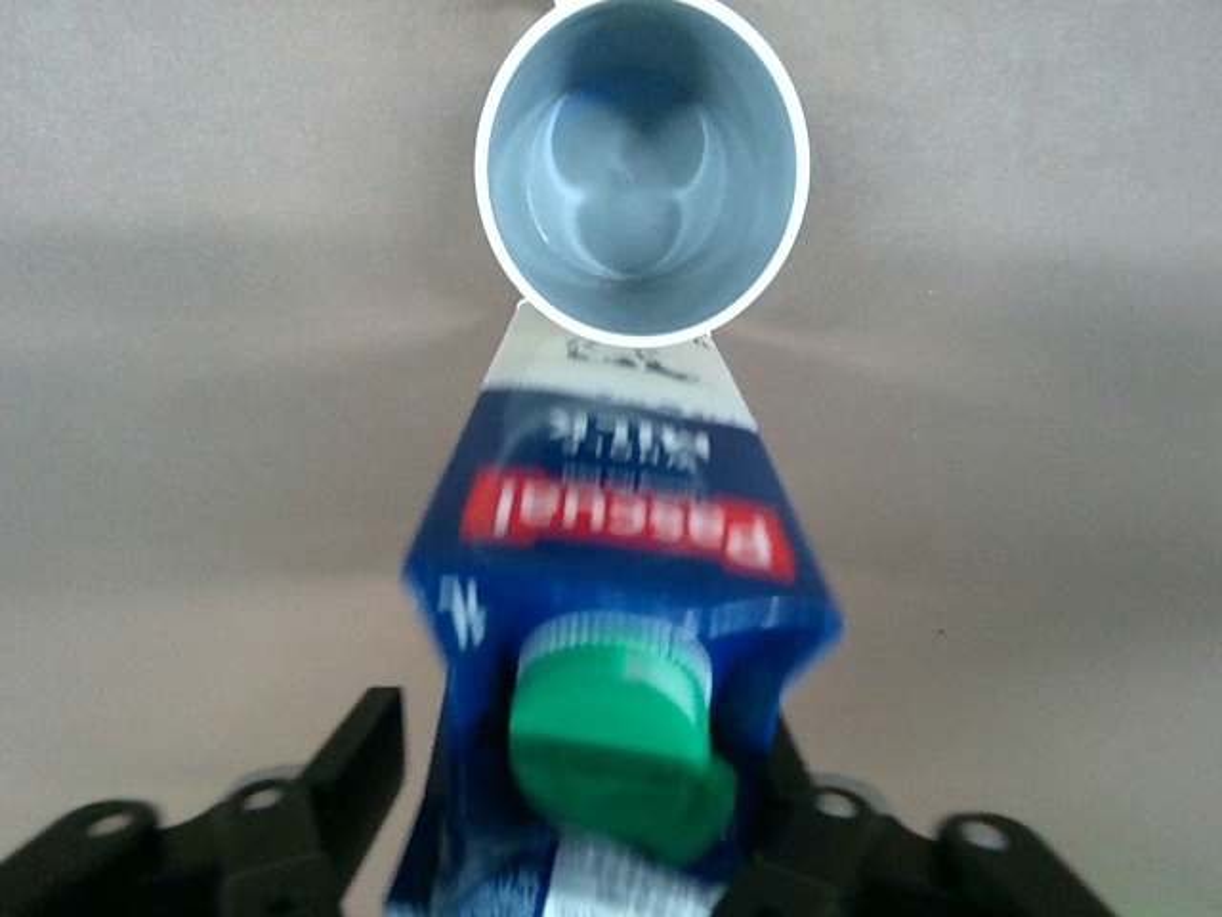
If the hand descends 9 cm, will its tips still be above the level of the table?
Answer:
yes
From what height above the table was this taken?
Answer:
It's 28.8 cm up.
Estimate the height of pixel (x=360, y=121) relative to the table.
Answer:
Its height is 0.0 cm.
